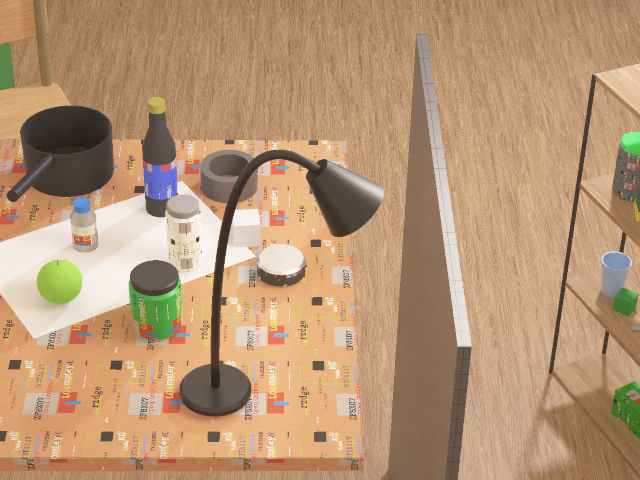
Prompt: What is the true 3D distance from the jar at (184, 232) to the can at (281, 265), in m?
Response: 0.18 meters

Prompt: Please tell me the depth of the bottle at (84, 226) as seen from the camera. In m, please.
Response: 2.70 meters

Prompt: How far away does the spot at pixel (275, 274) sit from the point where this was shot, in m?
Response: 2.65 meters

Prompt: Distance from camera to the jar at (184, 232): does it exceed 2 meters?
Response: yes

